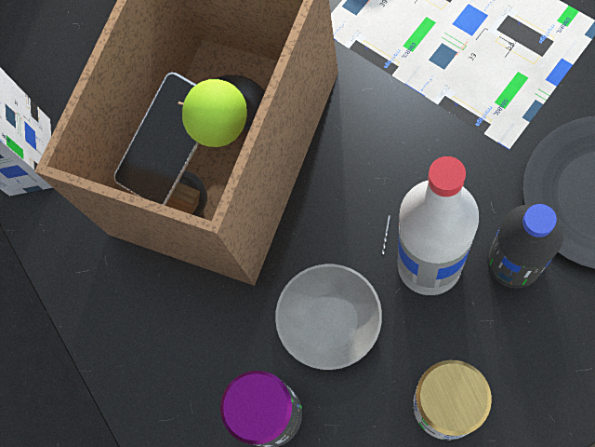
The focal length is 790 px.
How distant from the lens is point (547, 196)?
3.087ft

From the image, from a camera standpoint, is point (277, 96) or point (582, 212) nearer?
point (277, 96)

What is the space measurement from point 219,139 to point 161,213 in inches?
4.33

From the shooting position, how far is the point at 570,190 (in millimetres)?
945

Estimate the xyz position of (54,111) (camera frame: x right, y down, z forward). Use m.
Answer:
(-0.325, -0.150, 1.060)

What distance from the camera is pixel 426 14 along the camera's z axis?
1041 mm

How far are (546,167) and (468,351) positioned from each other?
0.24m

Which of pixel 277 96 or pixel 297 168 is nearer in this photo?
pixel 277 96

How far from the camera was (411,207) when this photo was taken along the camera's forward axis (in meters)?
0.74

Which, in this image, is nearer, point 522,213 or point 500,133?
point 522,213

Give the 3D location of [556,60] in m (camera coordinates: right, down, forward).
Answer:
(0.327, -0.206, 1.002)

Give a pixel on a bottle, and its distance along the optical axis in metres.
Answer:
[524, 245], 0.800 metres

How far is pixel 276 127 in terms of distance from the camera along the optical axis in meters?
0.83

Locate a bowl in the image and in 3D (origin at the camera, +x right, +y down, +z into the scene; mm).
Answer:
(328, 317), at (37, 110, 932)

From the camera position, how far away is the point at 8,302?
174.4cm

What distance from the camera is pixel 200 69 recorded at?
1051 millimetres

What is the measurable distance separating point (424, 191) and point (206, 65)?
0.44 meters

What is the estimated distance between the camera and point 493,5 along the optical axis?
40.73 inches

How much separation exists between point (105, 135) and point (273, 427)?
37.0 cm

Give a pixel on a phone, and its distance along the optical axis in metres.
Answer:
(159,145), 0.885 metres
